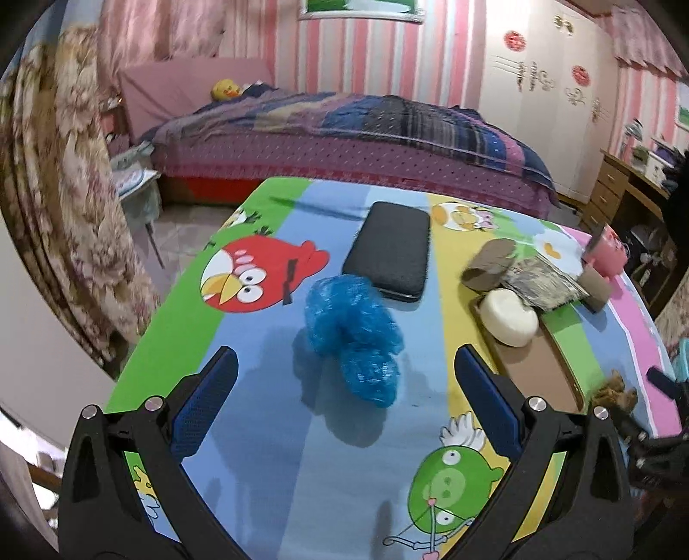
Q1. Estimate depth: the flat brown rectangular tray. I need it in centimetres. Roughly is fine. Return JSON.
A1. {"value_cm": 18}

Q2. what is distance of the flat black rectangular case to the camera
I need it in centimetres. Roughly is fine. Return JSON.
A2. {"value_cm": 27}

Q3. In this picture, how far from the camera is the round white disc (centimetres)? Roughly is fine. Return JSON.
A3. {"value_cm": 19}

